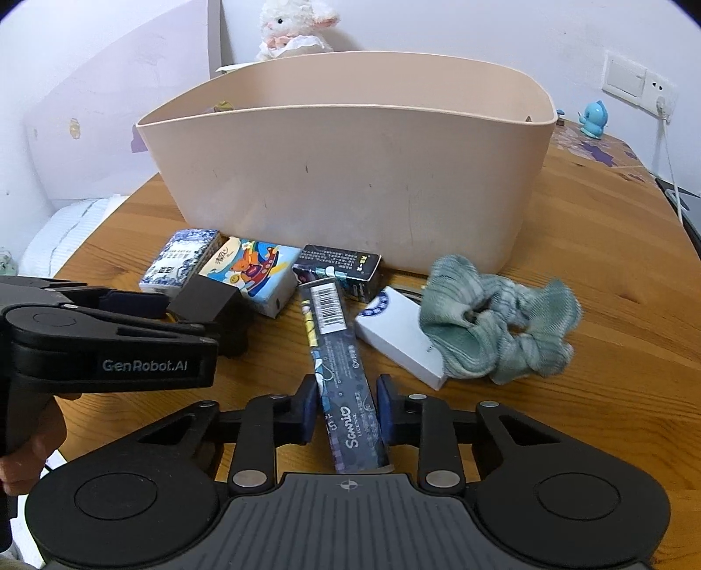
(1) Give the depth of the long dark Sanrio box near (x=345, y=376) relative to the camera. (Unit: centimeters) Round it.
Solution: Approx. 14 cm
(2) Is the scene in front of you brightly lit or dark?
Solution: Brightly lit.
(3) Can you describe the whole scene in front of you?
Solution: A wooden table holds a large beige bin with several small boxes and a fabric scrunchie in front of it. My black gripper is around a slim box in the foreground, and another black device held by a hand is on the left. A white plush toy, a small blue figurine and a wall socket can be seen toward the back.
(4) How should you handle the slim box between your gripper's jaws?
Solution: Hold it with gentle, even pressure so that it doesn't get crushed or slip out.
